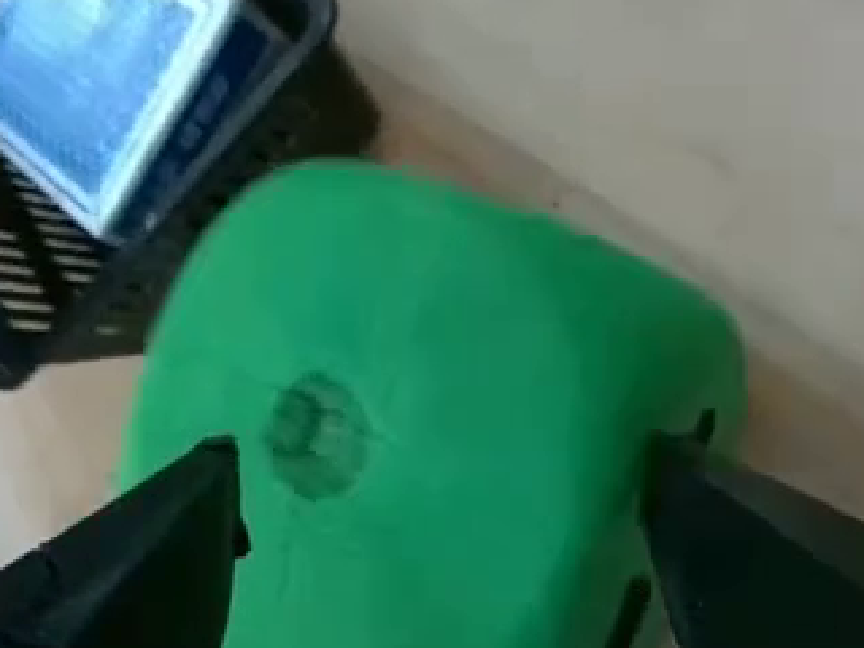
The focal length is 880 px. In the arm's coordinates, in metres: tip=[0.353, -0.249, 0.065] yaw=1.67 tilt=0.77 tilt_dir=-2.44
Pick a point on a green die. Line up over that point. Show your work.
Green die: pixel (441, 355)
Going straight down, the gripper lands at: (448, 471)
Gap right in the image ≈ 0.000 m
Gap up in the image ≈ 0.014 m
Image right, in the arm's axes = (cos(yaw), sin(yaw)) = (cos(1.67), sin(1.67)) = (-0.099, 0.995)
Image up, in the arm's axes = (-sin(yaw), cos(yaw)) = (-0.995, -0.099)
Move = gap right · image right + gap up · image up = 0.000 · (-0.099, 0.995) + 0.014 · (-0.995, -0.099) = (-0.014, -0.001) m
Target = tip + move = (0.353, -0.249) + (-0.014, -0.001) = (0.339, -0.250) m
Length of the move = √((-0.014)² + (-0.001)²) = 0.014 m
Lined up to begin with (within 0.02 m)? 0.014 < 0.02, so yes
